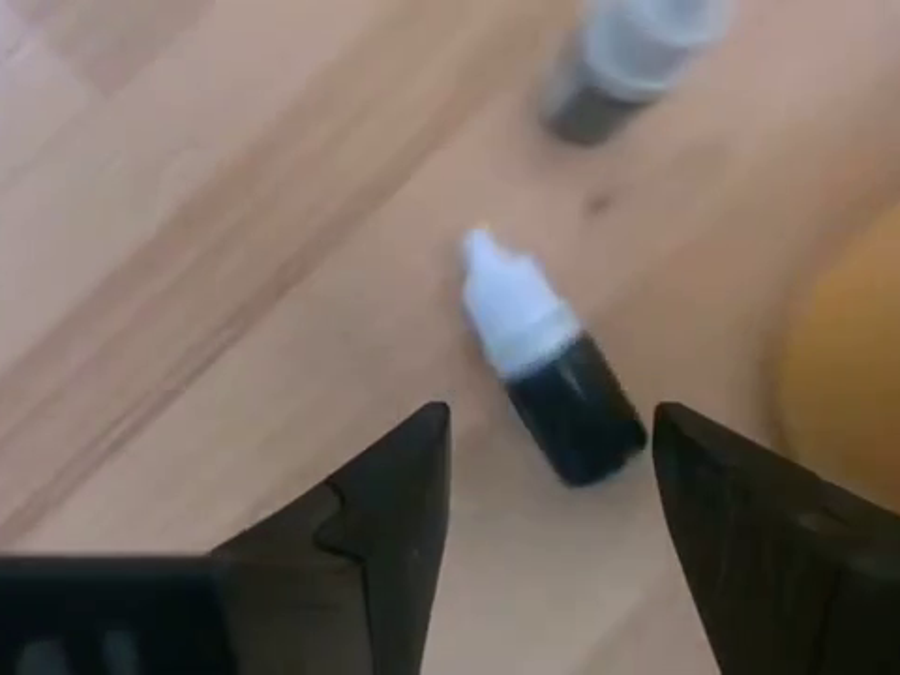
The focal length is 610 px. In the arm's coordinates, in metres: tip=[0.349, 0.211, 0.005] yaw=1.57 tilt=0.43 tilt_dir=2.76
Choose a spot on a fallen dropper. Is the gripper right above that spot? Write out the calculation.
Fallen dropper: pixel (546, 385)
Spot straight below the gripper: (541, 439)
Offset right in the picture ≈ 0.000 m
Offset up in the picture ≈ 0.010 m
Picture right, in the arm's axes = (cos(yaw), sin(yaw)) = (cos(1.57), sin(1.57)) = (0.001, 1.000)
Picture up, in the arm's axes = (-sin(yaw), cos(yaw)) = (-1.000, 0.001)
Move = offset right * picture right + offset up * picture up = 0.000 * (0.001, 1.000) + 0.010 * (-1.000, 0.001) = (-0.010, 0.000) m
New position = tip + move = (0.349, 0.211) + (-0.010, 0.000) = (0.339, 0.211) m
Length of the move = sqrt((-0.010)^2 + 0.000^2) = 0.010 m
Lined up (within 0.02 m)? 0.010 < 0.02, so yes
